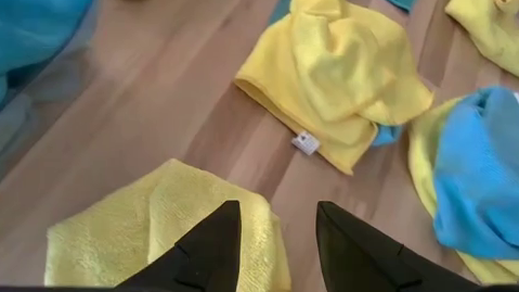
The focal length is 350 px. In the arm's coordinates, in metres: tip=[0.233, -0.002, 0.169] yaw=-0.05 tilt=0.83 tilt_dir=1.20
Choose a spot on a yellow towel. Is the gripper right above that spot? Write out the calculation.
Yellow towel: pixel (156, 232)
Where the gripper would land: (187, 278)
Error right in the image ≈ -0.028 m
Error up in the image ≈ 0.027 m
Image right, in the arm's axes = (cos(yaw), sin(yaw)) = (cos(-0.05), sin(-0.05)) = (0.999, -0.050)
Image up, in the arm's axes = (-sin(yaw), cos(yaw)) = (0.050, 0.999)
Move = error right × image right + error up × image up = -0.028 × (0.999, -0.050) + 0.027 × (0.050, 0.999) = (-0.027, 0.028) m
Goal = tip + move = (0.233, -0.002) + (-0.027, 0.028) = (0.206, 0.026) m
Distance to move = √((-0.027)² + 0.028²) = 0.039 m
Lined up (within 0.02 m)? 0.039 ≥ 0.02, so no
